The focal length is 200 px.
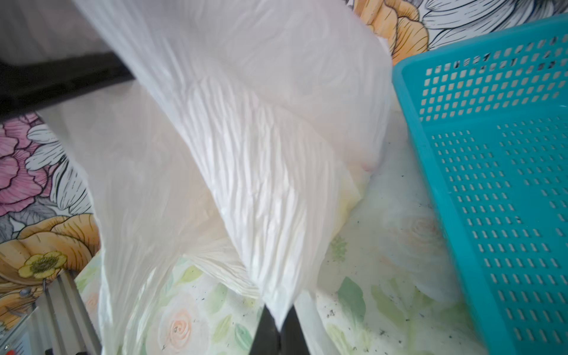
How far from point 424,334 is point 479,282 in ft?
0.365

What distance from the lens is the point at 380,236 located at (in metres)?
0.272

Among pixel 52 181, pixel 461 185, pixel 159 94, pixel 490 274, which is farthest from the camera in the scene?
pixel 52 181

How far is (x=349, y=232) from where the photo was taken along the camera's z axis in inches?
11.28

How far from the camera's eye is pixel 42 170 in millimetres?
375

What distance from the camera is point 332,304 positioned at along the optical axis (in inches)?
9.83

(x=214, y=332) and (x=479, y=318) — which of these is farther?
(x=214, y=332)

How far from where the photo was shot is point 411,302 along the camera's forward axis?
8.91 inches

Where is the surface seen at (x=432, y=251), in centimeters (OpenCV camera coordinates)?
(18.9, 7.2, 24.5)

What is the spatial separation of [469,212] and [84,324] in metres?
0.631

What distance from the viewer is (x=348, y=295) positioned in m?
0.249

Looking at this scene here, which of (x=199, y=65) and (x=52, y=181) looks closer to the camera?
(x=199, y=65)

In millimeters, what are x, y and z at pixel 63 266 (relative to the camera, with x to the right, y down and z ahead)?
(-479, 162, 442)

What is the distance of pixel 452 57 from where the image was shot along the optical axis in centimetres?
26.3

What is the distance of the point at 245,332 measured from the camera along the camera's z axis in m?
0.266

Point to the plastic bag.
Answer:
(245,153)

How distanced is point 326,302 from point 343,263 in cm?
5.2

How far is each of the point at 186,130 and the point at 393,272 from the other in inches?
10.82
